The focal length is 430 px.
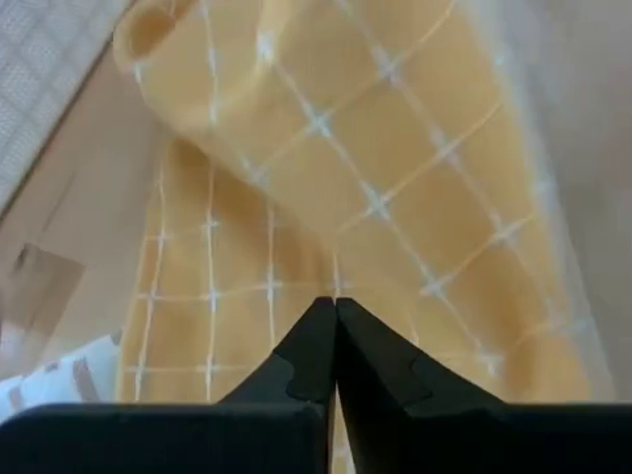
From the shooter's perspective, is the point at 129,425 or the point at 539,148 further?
the point at 539,148

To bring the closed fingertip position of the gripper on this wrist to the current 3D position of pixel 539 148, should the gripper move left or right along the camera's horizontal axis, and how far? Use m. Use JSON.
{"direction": "right", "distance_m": 0.115}

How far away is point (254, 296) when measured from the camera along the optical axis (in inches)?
8.50

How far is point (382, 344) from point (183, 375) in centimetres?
15.3

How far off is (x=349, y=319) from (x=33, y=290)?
0.728ft

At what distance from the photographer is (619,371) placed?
18.8 centimetres

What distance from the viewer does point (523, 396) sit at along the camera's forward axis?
182 millimetres

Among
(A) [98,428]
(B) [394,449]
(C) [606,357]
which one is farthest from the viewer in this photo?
(C) [606,357]

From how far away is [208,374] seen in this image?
20.1 centimetres

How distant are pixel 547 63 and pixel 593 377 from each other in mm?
177

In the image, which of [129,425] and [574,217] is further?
[574,217]

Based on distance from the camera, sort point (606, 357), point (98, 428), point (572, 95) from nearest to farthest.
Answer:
point (98, 428) → point (606, 357) → point (572, 95)

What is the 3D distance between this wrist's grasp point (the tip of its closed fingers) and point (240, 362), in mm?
108

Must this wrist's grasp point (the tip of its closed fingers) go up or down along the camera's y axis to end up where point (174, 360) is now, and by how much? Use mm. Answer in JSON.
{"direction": "down", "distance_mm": 41}

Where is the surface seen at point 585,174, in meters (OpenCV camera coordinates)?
(0.139, -0.032, 0.226)

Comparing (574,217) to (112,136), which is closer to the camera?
(574,217)

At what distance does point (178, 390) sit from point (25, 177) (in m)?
0.18

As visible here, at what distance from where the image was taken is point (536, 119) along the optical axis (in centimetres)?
24.2

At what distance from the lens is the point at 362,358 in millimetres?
75

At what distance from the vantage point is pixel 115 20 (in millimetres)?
306

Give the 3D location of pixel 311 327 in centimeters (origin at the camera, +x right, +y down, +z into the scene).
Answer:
(-0.1, 1.8, 8.5)

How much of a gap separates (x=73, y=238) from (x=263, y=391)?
0.23m

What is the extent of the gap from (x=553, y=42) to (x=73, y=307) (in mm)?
319

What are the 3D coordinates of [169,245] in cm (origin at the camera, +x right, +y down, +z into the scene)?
(-8.2, 0.5, 23.5)

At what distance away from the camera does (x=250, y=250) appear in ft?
0.74

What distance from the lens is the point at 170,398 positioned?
0.643ft

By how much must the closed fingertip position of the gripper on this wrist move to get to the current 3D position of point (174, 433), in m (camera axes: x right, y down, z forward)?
(-0.016, -0.004, -0.076)
